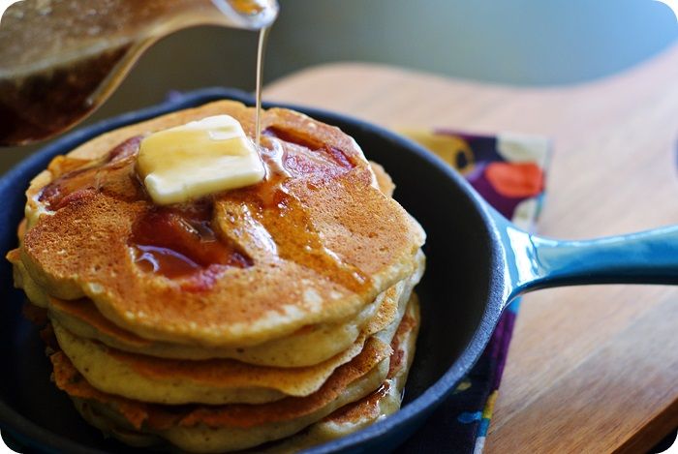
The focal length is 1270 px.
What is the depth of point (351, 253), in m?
0.339
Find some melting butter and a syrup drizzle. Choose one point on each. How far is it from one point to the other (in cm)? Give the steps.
Melting butter: pixel (198, 160), depth ~ 35.0 cm
Syrup drizzle: pixel (259, 82), depth ~ 37.3 cm
Gap across the image ~ 2.8 cm
Depth gap = 37.3 - 35.0 = 2.3 cm
Straight-line distance = sqrt(gap across the image**2 + depth gap**2) = sqrt(2.8**2 + 2.3**2) = 3.6 cm
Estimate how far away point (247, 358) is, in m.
0.324
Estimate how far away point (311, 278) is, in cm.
33.0
